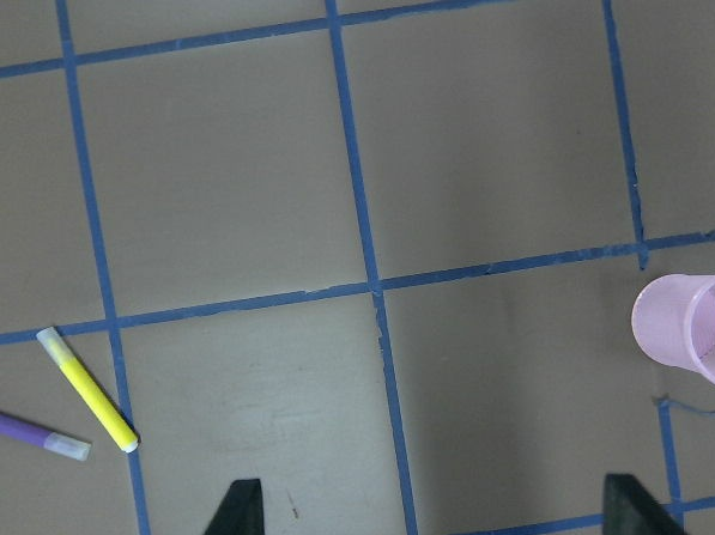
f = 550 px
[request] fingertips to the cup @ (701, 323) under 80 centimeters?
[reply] Yep
